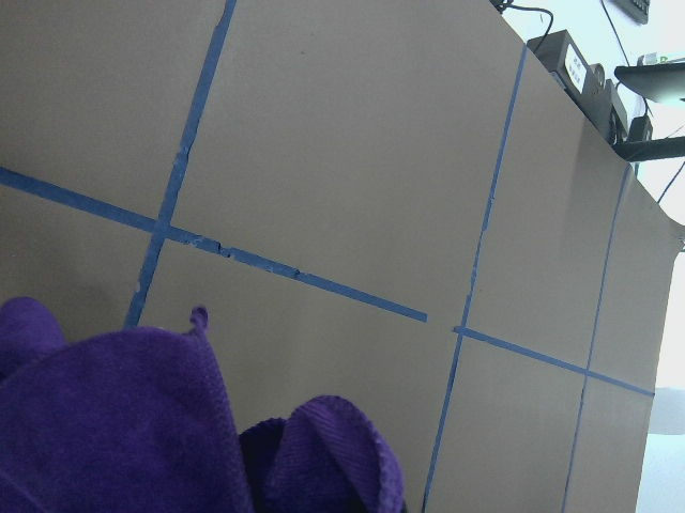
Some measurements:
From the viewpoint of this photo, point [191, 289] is 38 cm away.
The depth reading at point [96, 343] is 21 cm.
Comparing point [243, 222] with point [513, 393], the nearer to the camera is point [243, 222].
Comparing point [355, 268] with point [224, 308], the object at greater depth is point [355, 268].
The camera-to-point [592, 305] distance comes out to 88 cm.
